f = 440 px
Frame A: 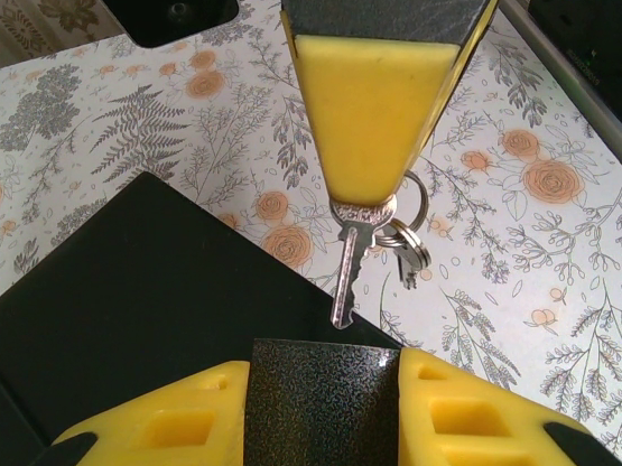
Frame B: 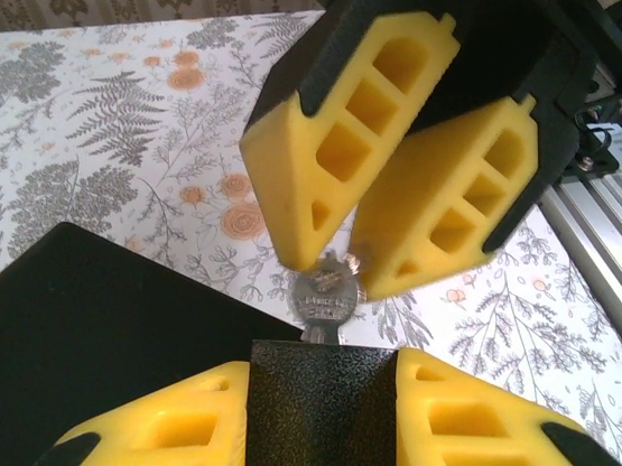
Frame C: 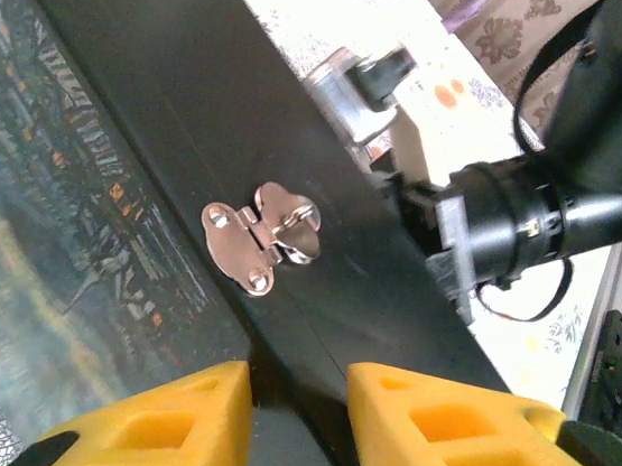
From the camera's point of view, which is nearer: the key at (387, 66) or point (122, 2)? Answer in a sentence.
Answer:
Of the key at (387, 66) and point (122, 2), the camera is closer to point (122, 2).
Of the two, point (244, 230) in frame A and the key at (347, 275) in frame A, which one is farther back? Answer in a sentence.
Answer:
Of the pair point (244, 230) in frame A and the key at (347, 275) in frame A, the one farther out is point (244, 230) in frame A.
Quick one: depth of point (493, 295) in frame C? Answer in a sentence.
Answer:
Measured from the camera, point (493, 295) in frame C is 435 mm away.
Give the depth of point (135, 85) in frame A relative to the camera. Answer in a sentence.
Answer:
Relative to the camera, point (135, 85) in frame A sits at a depth of 459 mm.
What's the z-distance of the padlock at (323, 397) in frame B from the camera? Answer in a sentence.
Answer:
The z-distance from the camera to the padlock at (323, 397) in frame B is 85 mm.
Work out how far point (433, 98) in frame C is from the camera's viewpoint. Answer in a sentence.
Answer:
Point (433, 98) in frame C has a depth from the camera of 521 mm.
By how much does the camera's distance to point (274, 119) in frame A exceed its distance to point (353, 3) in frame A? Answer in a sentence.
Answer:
Compared with point (353, 3) in frame A, point (274, 119) in frame A is farther from the lens by 326 mm.
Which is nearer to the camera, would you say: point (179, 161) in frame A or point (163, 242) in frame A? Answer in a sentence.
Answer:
Comparing how far point (179, 161) in frame A and point (163, 242) in frame A are from the camera, the nearer is point (163, 242) in frame A.
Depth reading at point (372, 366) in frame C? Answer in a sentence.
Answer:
Point (372, 366) in frame C lies at roughly 87 mm from the camera.
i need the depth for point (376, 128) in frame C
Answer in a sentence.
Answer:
Seen from the camera, point (376, 128) in frame C lies at a depth of 188 mm.
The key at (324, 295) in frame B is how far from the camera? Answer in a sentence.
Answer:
The depth of the key at (324, 295) in frame B is 100 mm.
